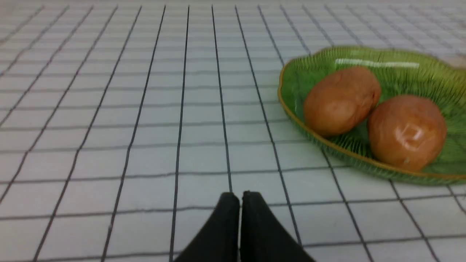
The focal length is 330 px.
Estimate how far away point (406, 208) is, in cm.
28.2
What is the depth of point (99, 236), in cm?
24.9
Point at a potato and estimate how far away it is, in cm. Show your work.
Position in the image: (342, 99)
Edge pixels: (324, 78), (358, 124)
Span in pixels = sqrt((358 - 324)^2 + (124 - 78)^2) = 57 px
True span: about 5.7 cm
Distance from the camera = focal length * true span / span in pixels = 330 * 5.7 / 57 = 33.0 cm
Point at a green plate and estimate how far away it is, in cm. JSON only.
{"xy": [410, 72], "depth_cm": 43.3}
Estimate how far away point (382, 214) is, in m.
0.276
